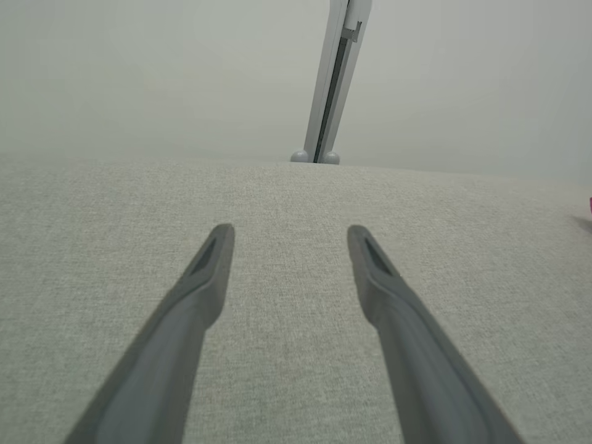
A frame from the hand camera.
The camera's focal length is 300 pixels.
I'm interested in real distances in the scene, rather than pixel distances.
The segment joining pixel x=365, y=66 and pixel x=206, y=61 has a length of 304 mm.
The camera sees pixel x=24, y=349 at a depth of 154 mm.
Pixel x=500, y=282 lies at roughly 237 mm from the camera.
As the crow flies, pixel x=24, y=349 to pixel x=1, y=286 is 55 mm.
Measured from the camera, pixel x=206, y=61 is 524 mm away.
Between pixel x=365, y=66 and pixel x=209, y=348, the one that comes first in depth is pixel x=209, y=348.
Along the camera's viewing axis, pixel x=1, y=286 is 181 mm out.
